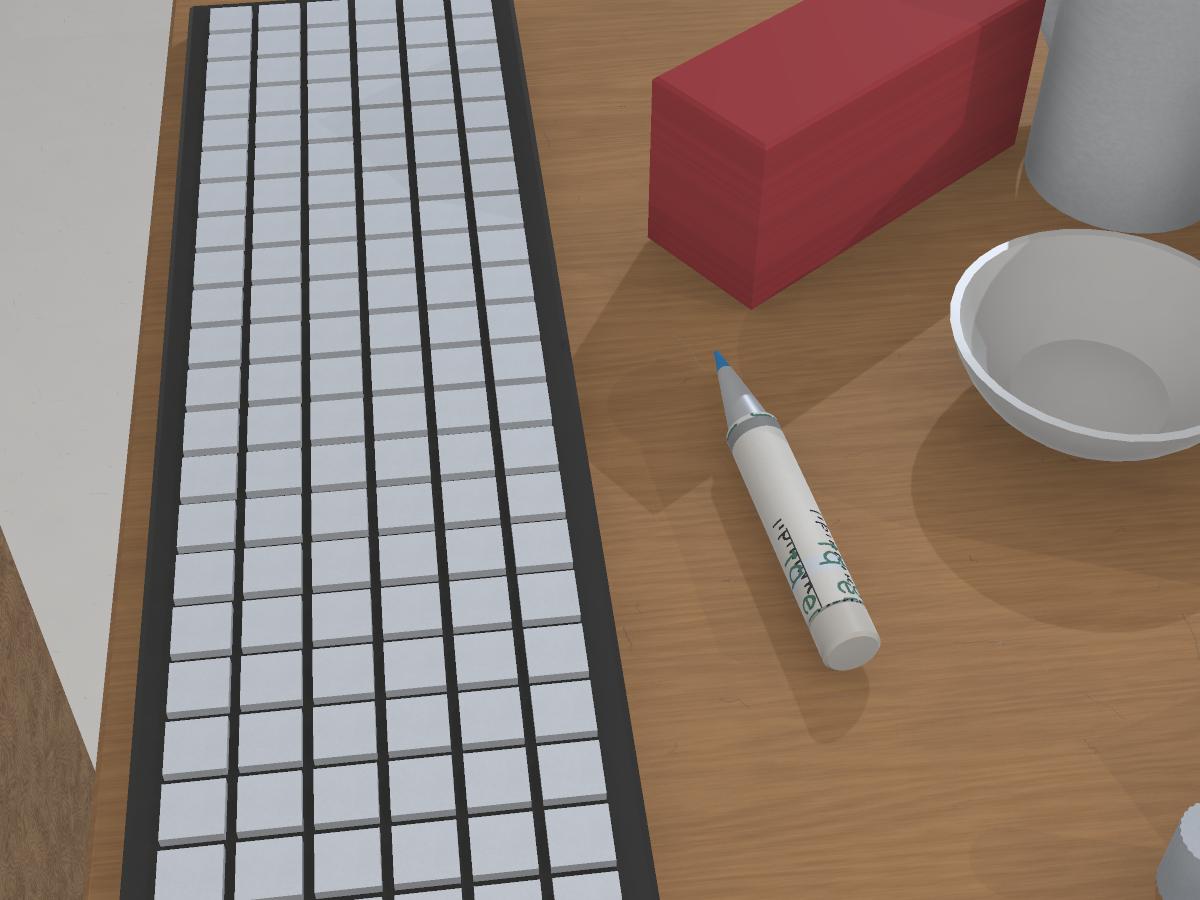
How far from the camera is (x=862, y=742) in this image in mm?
458

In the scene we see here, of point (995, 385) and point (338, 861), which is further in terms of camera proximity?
point (995, 385)

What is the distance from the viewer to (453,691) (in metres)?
0.452

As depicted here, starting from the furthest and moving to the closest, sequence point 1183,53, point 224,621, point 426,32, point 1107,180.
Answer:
point 426,32, point 1107,180, point 1183,53, point 224,621

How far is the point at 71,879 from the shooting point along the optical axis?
3.667 feet

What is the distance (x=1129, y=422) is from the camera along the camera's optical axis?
53.5 centimetres

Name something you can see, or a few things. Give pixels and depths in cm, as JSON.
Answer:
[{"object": "bowl", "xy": [1086, 341], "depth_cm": 56.1}, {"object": "block", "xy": [829, 130], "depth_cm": 54.7}]

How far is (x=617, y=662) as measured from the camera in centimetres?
46.0

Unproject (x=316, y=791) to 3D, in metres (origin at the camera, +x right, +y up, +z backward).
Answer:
(-0.071, -0.086, -0.427)

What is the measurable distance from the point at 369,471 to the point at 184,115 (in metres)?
0.200

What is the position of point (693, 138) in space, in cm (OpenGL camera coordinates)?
(3.0, 10.1, -55.3)

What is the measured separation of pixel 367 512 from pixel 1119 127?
289 mm

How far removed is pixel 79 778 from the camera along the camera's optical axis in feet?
3.815

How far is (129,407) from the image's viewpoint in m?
1.514

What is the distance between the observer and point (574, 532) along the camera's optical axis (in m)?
0.490

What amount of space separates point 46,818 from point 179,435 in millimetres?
638

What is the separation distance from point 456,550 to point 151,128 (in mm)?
1438

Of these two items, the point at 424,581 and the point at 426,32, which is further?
the point at 426,32
